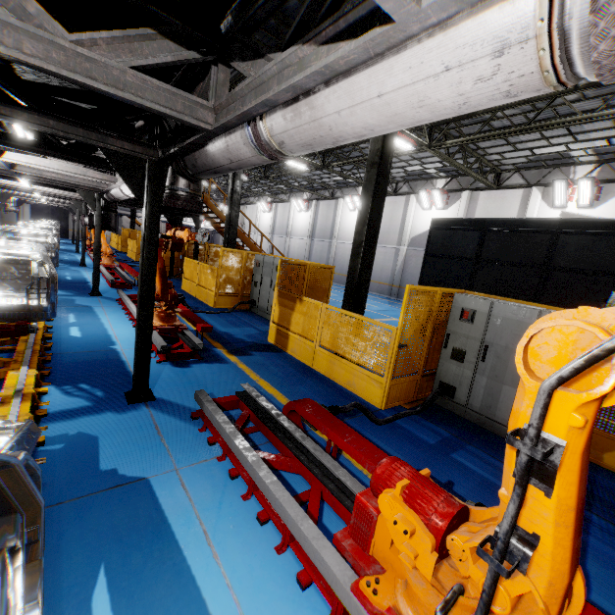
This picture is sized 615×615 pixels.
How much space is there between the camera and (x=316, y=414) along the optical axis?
3.82 m

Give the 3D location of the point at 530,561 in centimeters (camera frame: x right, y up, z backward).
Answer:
(97, -111, -136)

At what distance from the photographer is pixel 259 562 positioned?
2549mm

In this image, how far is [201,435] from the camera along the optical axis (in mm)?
4082

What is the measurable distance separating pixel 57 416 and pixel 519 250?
11687 mm

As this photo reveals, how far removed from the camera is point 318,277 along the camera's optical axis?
9.22 metres

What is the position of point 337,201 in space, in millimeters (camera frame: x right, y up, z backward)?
(2927, 10186, -30164)

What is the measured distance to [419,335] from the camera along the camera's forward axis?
19.0ft

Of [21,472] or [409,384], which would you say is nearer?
[21,472]

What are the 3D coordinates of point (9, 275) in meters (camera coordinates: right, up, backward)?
(-7.07, 0.77, -7.45)

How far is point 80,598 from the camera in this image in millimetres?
2125

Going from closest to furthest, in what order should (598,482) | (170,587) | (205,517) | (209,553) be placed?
(170,587) → (209,553) → (205,517) → (598,482)

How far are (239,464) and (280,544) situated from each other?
1.01 metres

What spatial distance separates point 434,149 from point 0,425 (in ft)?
54.6

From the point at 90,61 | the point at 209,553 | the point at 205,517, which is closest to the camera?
the point at 90,61

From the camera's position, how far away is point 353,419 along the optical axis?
5082 mm

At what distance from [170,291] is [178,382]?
88.9 inches

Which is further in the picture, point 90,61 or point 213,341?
point 213,341

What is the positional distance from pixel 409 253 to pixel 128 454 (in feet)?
76.4

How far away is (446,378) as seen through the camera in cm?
598

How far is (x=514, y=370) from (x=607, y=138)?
583 inches

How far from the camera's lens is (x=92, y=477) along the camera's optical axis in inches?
124
